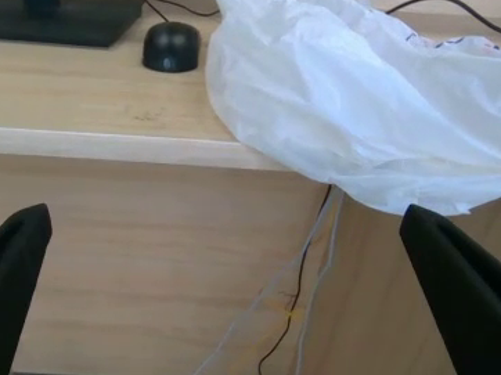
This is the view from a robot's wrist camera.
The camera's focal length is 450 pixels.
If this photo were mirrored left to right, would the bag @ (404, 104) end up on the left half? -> Yes
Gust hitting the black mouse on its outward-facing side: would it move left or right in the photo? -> Right
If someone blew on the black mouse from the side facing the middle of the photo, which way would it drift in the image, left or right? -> Left
